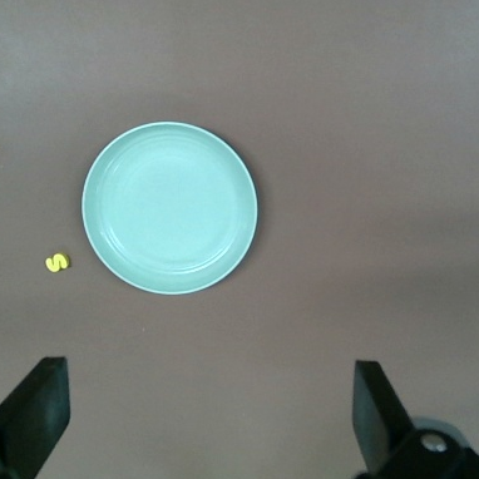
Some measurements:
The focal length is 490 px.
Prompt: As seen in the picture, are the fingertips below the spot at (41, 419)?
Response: no

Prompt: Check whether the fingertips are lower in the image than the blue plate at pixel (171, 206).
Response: yes

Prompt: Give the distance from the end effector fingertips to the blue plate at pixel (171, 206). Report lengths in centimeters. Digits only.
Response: 41.3

